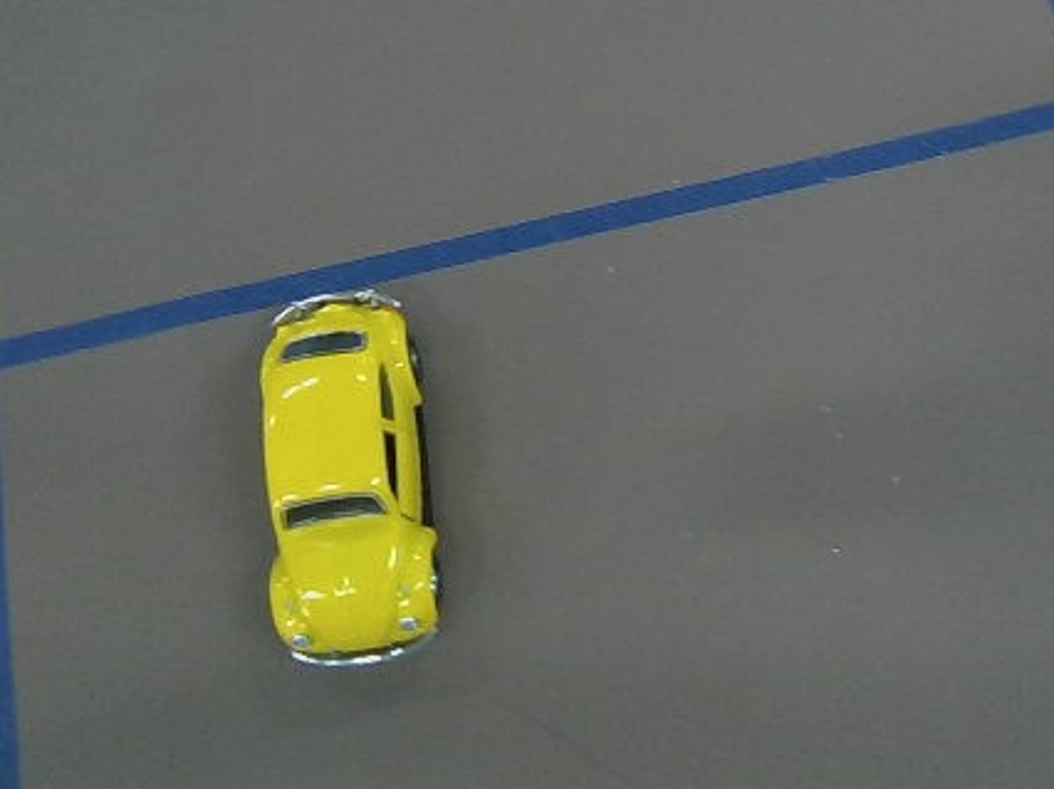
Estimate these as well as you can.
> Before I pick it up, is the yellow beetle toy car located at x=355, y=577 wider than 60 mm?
No.
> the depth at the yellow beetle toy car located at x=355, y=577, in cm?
32.2 cm.
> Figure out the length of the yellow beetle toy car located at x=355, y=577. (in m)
0.110 m.
